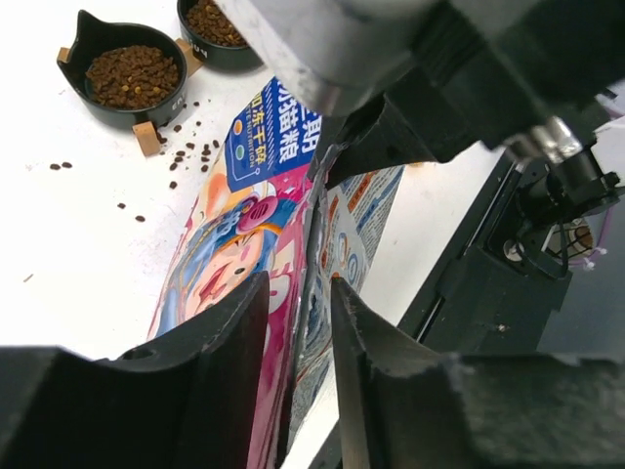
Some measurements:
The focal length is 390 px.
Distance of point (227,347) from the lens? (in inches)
About 3.2 in.
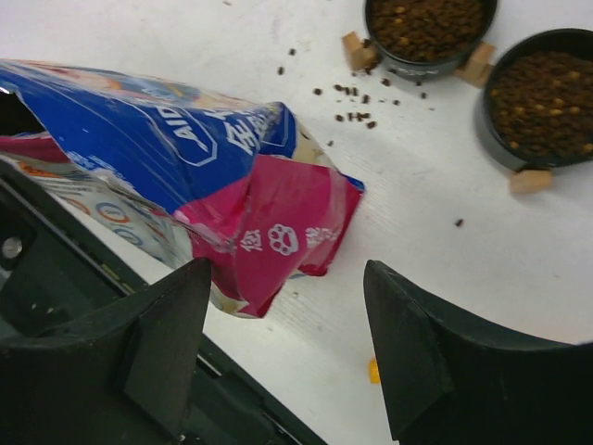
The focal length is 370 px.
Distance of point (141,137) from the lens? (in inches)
About 5.1 in.
